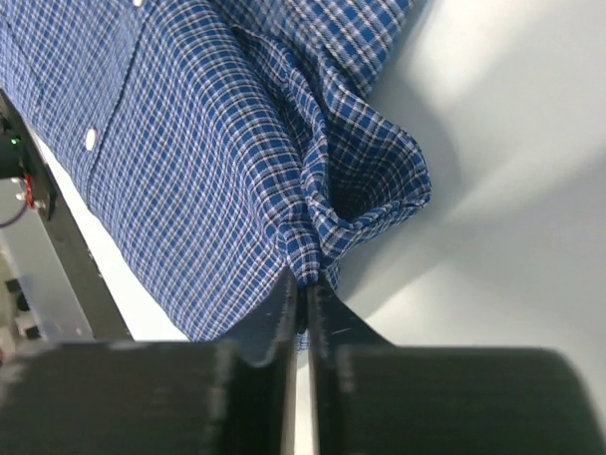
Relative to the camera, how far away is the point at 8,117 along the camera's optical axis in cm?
54.3

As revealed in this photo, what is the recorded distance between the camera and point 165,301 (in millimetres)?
232

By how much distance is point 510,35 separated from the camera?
12.6 centimetres

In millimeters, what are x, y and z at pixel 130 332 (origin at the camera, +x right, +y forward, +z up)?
(-199, 451, -121)

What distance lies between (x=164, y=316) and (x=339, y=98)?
307 mm

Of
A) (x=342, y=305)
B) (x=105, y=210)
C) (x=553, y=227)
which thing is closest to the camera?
(x=342, y=305)

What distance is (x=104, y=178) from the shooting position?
0.235 metres

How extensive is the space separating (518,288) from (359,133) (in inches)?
3.26

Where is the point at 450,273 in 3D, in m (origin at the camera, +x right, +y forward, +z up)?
(0.061, 0.161, -0.019)

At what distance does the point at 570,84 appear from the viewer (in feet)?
0.390

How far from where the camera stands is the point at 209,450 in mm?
31

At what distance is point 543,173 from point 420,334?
3.50 inches

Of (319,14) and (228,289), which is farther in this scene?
(228,289)

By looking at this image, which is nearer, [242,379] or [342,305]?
[242,379]

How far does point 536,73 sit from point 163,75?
153mm

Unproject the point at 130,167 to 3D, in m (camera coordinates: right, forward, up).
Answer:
(-0.096, 0.218, 0.034)

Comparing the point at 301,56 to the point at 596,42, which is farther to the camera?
the point at 301,56

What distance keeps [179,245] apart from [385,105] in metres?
0.128

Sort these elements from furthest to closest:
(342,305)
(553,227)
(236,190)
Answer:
(236,190) > (553,227) > (342,305)

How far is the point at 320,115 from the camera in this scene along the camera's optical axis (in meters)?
0.146

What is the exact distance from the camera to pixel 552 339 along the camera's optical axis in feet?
0.456

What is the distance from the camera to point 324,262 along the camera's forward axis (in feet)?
0.438

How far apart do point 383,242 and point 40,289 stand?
72.8 cm
